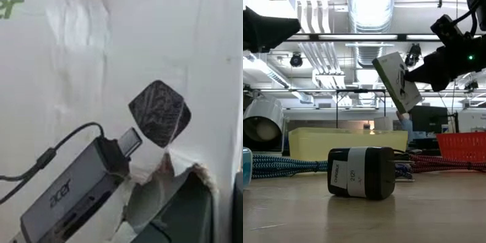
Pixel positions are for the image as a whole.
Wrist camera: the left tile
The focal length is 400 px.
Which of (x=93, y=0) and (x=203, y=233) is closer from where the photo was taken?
(x=203, y=233)

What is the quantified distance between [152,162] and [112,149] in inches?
0.41

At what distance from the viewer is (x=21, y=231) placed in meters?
0.107

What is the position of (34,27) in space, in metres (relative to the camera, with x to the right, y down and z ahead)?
(-0.020, -0.023, 0.101)

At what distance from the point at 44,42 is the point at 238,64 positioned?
0.153 ft

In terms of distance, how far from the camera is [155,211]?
0.098 m

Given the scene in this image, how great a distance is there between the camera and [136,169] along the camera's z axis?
0.097 meters

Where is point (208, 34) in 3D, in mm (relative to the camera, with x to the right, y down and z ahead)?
(20, -20, 91)

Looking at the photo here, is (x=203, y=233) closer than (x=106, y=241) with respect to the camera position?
Yes

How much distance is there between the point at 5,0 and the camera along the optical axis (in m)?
0.102

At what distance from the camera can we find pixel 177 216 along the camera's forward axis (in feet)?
0.254

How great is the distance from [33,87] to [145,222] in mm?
43

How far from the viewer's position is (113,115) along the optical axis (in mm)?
98

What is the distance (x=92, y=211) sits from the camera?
0.101m

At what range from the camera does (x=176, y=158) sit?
0.310ft

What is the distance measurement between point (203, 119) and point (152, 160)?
0.051 feet
